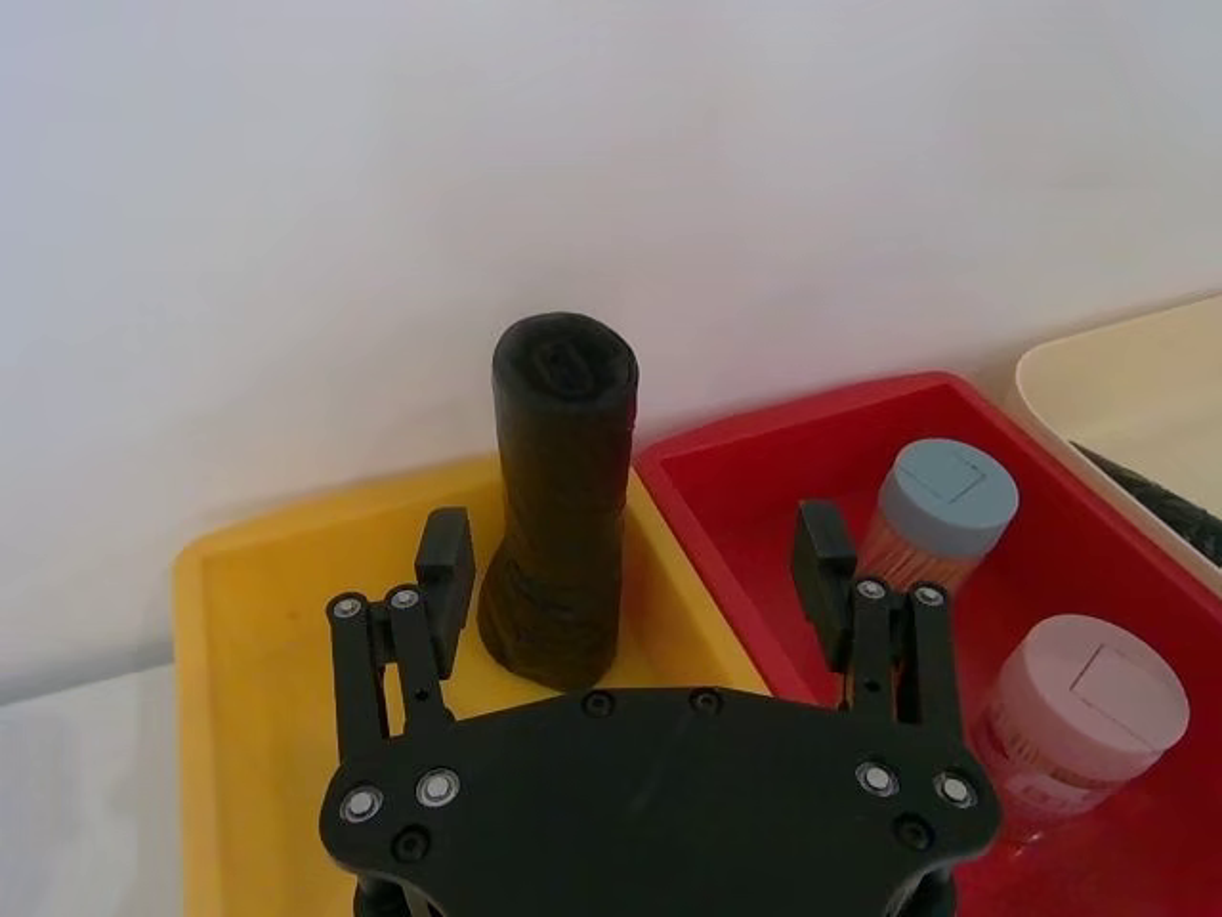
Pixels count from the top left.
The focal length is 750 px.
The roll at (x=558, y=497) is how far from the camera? 231 mm
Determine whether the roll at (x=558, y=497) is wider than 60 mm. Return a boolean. false
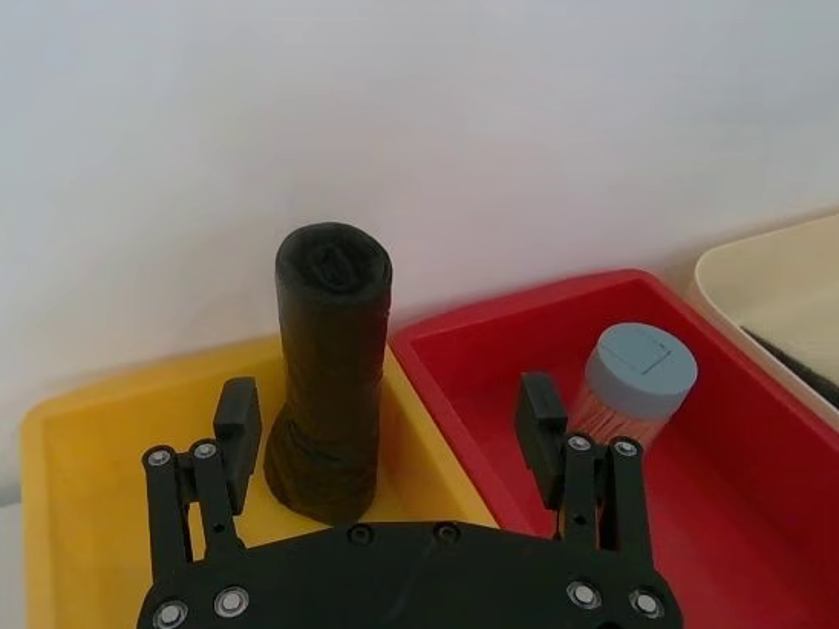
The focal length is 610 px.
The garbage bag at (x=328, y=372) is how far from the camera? 231 mm
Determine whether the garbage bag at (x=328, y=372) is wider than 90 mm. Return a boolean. false
